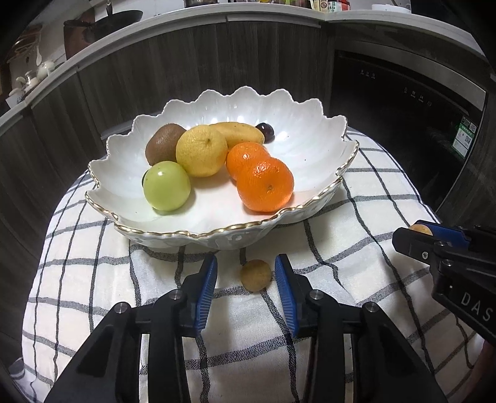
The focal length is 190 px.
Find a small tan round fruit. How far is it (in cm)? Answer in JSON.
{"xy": [256, 275], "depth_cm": 12.8}
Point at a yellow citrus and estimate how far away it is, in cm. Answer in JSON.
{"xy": [201, 151], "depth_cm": 16.8}
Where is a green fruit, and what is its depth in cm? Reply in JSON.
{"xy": [166, 185], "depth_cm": 16.0}
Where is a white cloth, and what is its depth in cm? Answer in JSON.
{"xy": [356, 198], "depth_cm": 18.8}
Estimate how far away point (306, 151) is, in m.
0.220
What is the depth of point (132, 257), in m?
0.143
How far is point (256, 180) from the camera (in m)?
0.148
